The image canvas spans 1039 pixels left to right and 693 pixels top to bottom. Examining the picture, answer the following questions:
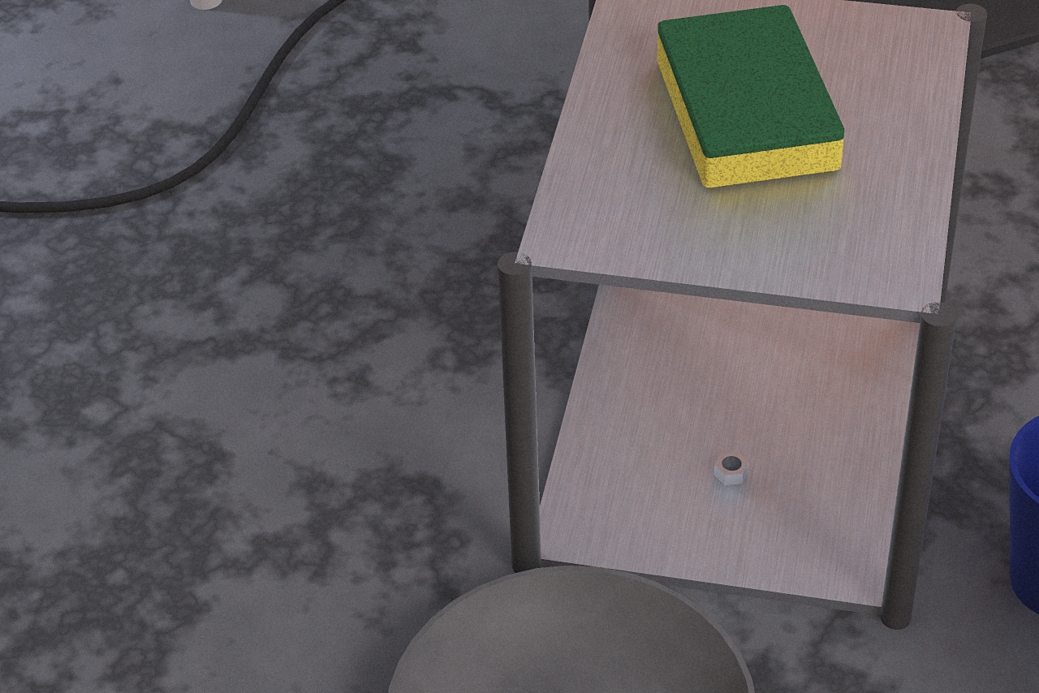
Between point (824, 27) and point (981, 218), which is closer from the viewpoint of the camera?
point (824, 27)

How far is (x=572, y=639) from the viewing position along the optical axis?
1121 mm

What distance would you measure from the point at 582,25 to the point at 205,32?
25.4 centimetres

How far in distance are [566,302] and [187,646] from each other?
0.317 metres

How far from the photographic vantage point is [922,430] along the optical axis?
1030 mm

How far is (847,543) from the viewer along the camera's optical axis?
3.822 ft

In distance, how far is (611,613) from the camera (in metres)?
1.122

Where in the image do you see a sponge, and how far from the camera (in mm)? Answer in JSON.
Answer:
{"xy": [748, 96], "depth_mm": 1062}

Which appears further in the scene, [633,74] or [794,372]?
[794,372]

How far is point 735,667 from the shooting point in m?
1.080

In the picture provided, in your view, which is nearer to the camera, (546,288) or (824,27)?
(824,27)

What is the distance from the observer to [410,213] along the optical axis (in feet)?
4.501

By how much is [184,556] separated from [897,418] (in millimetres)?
393

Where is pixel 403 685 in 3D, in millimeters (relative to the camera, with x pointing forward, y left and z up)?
(1079, 56, -163)

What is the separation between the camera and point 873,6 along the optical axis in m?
1.153

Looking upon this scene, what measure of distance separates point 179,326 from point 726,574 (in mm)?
365

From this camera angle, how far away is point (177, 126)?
1438 mm

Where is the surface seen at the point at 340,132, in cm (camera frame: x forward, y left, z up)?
(143.0, 11.4, 13.7)
